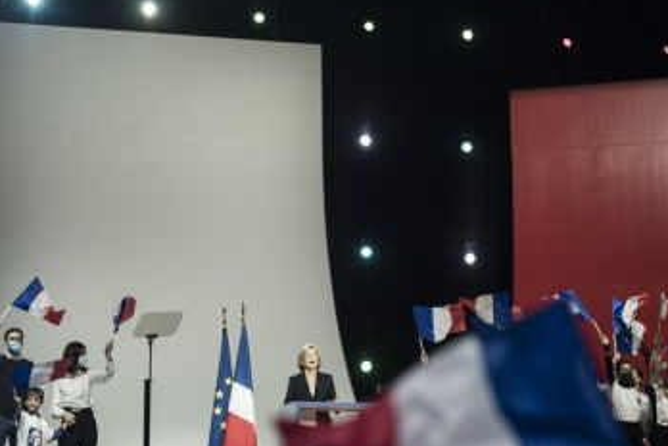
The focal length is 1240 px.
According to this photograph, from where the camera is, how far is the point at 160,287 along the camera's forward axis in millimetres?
13359

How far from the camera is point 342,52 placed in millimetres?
14384

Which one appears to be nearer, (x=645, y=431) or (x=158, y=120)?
(x=645, y=431)

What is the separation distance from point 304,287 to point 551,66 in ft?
13.4

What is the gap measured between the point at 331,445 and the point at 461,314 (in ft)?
33.0

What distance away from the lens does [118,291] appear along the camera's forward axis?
1321 cm

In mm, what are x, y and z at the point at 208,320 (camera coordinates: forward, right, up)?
(13339, -1350, -1040)

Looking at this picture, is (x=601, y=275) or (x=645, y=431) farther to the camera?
(x=601, y=275)

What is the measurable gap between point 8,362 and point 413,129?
605 cm

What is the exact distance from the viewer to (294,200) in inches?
551

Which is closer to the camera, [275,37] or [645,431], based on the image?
[645,431]

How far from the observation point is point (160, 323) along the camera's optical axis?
10.1 m

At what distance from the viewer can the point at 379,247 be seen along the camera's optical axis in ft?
46.1

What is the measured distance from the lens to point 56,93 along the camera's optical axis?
13572 mm

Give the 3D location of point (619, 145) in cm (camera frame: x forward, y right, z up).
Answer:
(1462, 333, 91)

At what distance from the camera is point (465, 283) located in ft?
46.5

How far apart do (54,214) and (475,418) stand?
35.8 feet

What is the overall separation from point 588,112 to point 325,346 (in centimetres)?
422

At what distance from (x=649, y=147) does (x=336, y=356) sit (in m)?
4.44

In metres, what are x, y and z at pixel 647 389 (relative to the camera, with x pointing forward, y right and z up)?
(10.66, 2.66, -1.41)

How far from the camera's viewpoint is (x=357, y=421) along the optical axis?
9.22 ft
